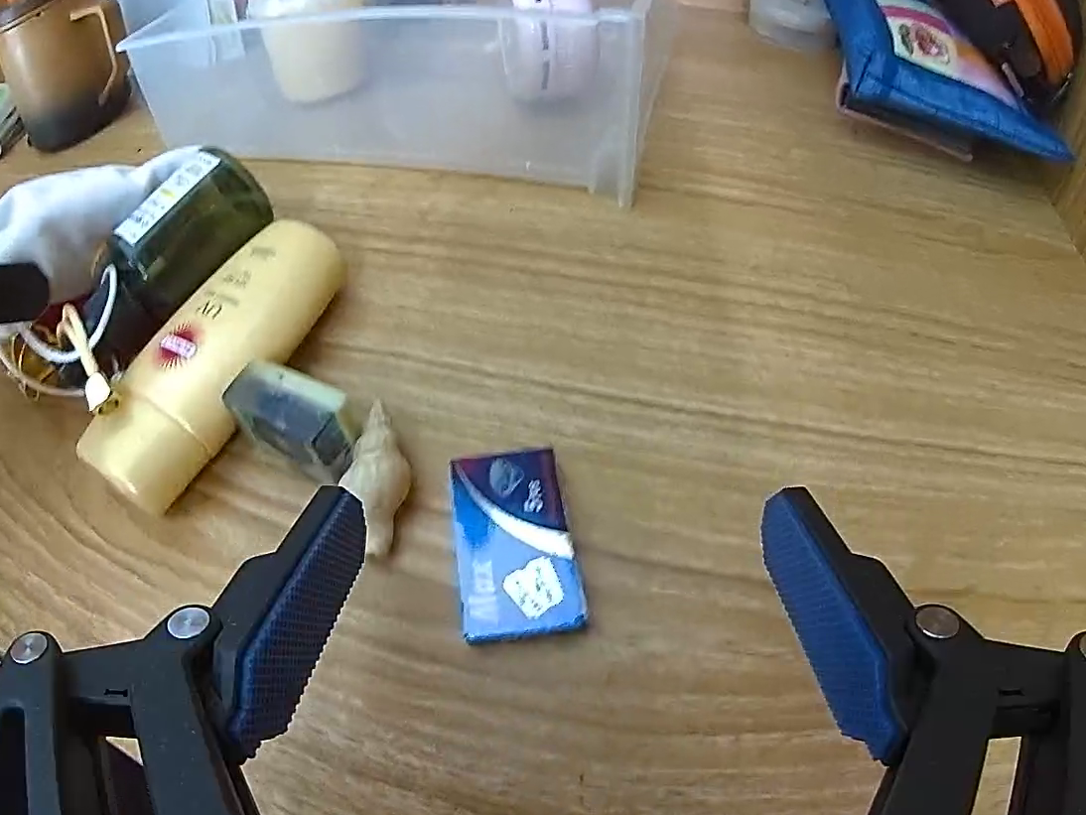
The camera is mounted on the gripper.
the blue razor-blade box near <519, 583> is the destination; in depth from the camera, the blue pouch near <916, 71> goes closer
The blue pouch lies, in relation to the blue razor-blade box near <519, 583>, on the right side of it in the image.
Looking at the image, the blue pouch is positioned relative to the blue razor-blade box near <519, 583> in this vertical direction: up.
